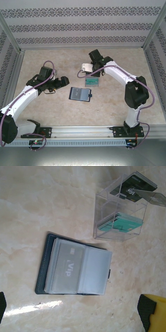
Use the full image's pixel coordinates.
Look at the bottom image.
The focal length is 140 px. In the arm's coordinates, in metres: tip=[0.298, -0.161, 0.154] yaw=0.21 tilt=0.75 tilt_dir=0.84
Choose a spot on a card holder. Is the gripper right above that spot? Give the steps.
Card holder: at (96, 271)
Going straight down, the gripper lands at: (16, 269)
Offset right in the image ≈ 0.156 m
Offset up in the image ≈ -0.018 m
Image right, in the arm's axes = (cos(yaw), sin(yaw)) = (cos(0.21), sin(0.21)) = (0.978, 0.208)
Image up, in the arm's axes = (-sin(yaw), cos(yaw)) = (-0.208, 0.978)
Move = offset right × image right + offset up × image up = 0.156 × (0.978, 0.208) + (-0.018) × (-0.208, 0.978) = (0.156, 0.015) m
Target = tip + move = (0.298, -0.161) + (0.156, 0.015) = (0.454, -0.146) m
Distance to move = √(0.156² + 0.015²) = 0.157 m
Lined up (within 0.02 m)? 0.157 ≥ 0.02, so no
